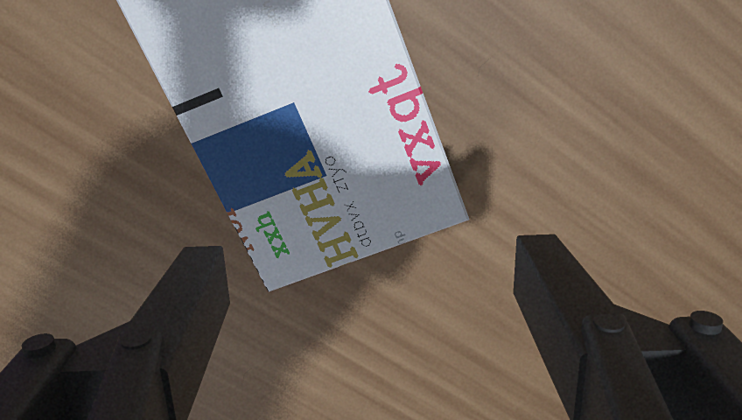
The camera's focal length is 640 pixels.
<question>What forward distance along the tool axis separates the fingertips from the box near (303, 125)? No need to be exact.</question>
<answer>about 7 centimeters</answer>
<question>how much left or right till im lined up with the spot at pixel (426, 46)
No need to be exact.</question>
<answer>right 2 centimeters</answer>
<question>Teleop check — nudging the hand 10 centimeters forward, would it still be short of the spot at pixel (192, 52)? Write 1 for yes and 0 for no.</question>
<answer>0</answer>
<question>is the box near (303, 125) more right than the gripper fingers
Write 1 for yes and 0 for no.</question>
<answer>0</answer>
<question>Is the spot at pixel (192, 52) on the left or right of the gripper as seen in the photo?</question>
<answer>left</answer>
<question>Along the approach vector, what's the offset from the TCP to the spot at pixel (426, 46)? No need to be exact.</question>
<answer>about 10 centimeters</answer>
